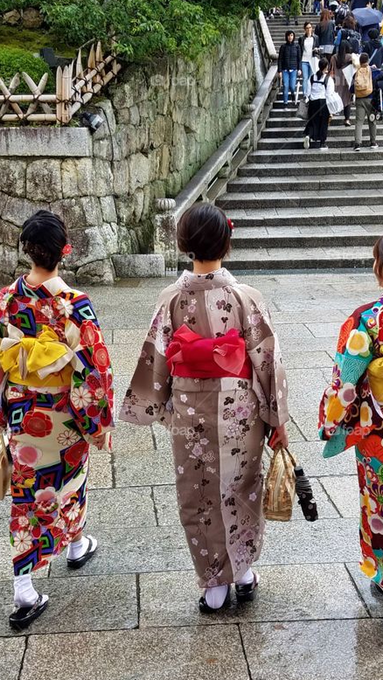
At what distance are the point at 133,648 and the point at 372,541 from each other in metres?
1.07

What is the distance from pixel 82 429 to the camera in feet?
11.9

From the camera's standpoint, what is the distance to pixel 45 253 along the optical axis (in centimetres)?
349

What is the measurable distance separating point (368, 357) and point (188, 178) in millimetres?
9782

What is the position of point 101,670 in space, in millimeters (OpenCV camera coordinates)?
(-351, 1296, 3272)

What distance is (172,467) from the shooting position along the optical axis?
17.3 ft

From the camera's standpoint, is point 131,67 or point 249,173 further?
point 249,173

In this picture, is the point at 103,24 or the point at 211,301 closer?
the point at 211,301

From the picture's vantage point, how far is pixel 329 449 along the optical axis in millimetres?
3484

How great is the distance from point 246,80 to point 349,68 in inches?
127

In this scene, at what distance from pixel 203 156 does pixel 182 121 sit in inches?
48.8

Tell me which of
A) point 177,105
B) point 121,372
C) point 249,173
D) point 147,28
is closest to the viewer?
point 121,372

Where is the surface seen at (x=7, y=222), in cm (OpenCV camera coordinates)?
(-210, -134, 985)

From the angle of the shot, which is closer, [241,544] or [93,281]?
[241,544]

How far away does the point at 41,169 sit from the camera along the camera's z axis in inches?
380

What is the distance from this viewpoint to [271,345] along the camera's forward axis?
343 cm

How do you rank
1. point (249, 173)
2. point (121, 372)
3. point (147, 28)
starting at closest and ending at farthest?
point (121, 372) → point (147, 28) → point (249, 173)

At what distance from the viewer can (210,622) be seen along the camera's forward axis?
361 cm

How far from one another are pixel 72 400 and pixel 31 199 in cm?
653

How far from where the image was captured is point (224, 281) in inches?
134

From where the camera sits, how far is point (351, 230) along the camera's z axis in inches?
475

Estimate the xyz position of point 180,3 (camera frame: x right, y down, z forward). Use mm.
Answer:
(-119, -3824, 9819)

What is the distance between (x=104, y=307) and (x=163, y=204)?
231 cm
